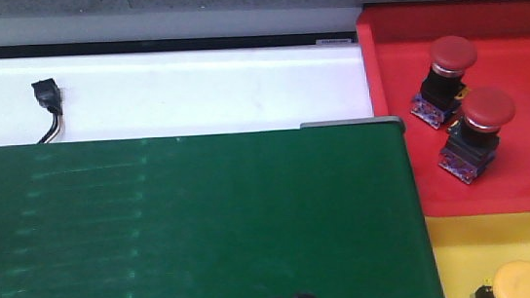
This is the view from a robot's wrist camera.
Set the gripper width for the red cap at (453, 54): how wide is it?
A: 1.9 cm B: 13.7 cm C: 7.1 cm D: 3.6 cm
D: 3.6 cm

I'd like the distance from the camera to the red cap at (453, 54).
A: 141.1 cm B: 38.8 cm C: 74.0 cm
B: 38.8 cm

